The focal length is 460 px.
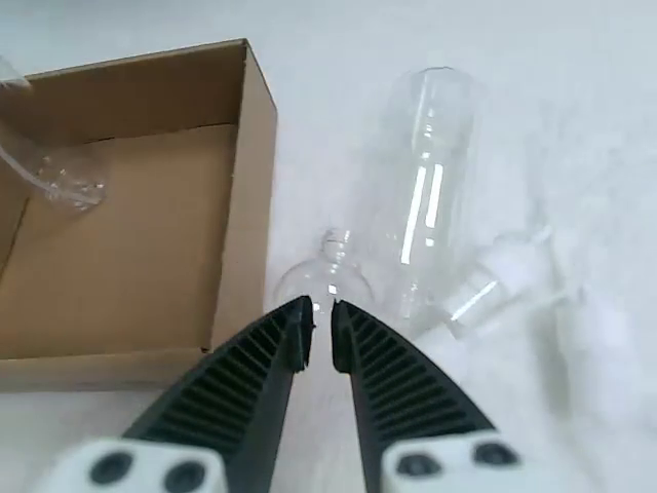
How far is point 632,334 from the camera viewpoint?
0.19 metres

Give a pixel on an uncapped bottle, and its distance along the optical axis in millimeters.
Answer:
(426, 194), 240 millimeters

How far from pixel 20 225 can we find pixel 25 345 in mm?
78

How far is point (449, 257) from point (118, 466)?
0.573 ft

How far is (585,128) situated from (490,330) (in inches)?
4.85

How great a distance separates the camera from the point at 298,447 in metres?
0.20

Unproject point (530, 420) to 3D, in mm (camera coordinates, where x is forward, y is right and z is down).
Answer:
(182, 76, 68)

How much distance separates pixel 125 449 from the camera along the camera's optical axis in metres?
0.07

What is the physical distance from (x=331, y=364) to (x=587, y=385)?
0.343 ft

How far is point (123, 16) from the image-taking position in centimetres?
35.9

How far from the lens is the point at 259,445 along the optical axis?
0.306 ft

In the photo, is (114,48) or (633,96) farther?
(114,48)

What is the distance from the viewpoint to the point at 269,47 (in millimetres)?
312

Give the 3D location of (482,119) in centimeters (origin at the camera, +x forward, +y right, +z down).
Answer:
(25.7, 8.1, -7.0)

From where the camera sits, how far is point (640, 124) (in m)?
0.24

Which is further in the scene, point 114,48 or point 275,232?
point 114,48

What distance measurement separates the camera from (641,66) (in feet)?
0.84

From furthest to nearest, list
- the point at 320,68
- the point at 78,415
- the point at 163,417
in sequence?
the point at 320,68 > the point at 78,415 > the point at 163,417
